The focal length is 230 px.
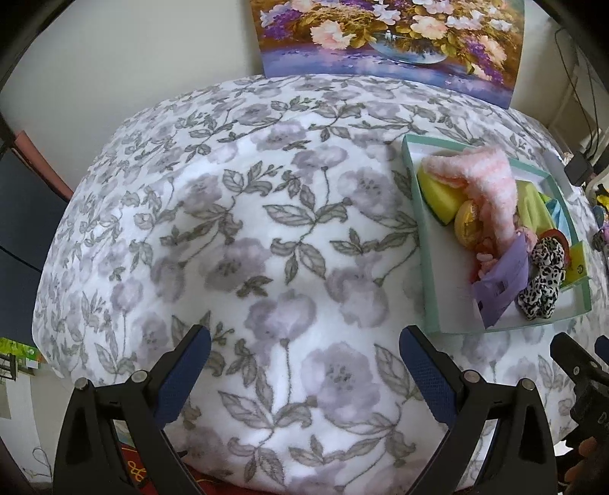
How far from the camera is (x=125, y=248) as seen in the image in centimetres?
25.9

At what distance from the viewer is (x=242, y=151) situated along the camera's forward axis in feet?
0.951

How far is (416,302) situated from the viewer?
7.61 inches

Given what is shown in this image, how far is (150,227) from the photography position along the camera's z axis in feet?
0.872

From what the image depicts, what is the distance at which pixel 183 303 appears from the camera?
21.9 centimetres

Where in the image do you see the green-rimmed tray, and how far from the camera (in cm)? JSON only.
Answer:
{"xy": [449, 270], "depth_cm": 19.7}

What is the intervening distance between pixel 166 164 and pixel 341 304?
0.347 meters

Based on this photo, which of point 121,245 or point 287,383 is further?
point 121,245

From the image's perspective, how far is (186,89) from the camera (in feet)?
1.461

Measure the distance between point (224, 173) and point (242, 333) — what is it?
204 mm

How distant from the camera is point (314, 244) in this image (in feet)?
0.745

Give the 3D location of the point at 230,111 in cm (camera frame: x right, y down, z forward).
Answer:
(-13.5, -27.6, 35.1)

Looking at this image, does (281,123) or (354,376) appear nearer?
(354,376)

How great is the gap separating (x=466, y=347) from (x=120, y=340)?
38.0cm

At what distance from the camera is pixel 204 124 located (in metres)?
0.346

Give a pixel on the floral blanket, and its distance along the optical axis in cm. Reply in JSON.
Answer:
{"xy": [236, 228], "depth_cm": 24.5}

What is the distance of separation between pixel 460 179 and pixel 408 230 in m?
0.078

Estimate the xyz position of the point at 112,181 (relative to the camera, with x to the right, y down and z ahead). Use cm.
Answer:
(-38.9, -16.2, 33.6)

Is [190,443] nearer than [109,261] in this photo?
Yes
